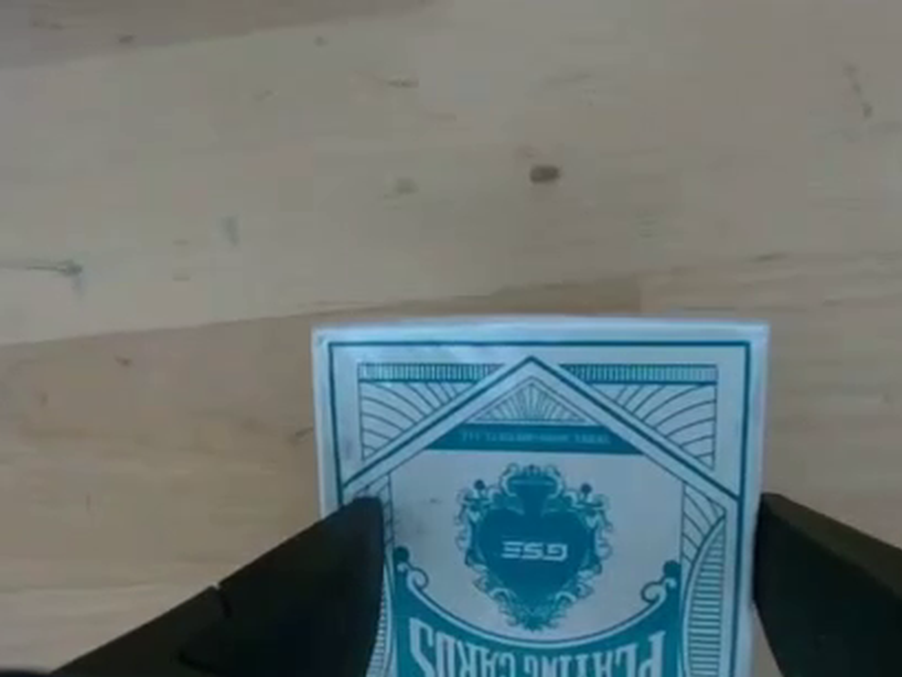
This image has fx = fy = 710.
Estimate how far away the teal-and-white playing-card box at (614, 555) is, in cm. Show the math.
Physical span ≈ 5.1 cm
Edge pixels: (389, 555), (750, 555)
Apparent span = 750 − 389 = 361 px
Depth = focal length × physical span ÷ apparent span = 710 × 5.1 ÷ 361 = 10.0 cm
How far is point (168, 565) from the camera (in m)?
0.138
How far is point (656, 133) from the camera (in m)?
0.114
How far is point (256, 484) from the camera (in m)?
0.133
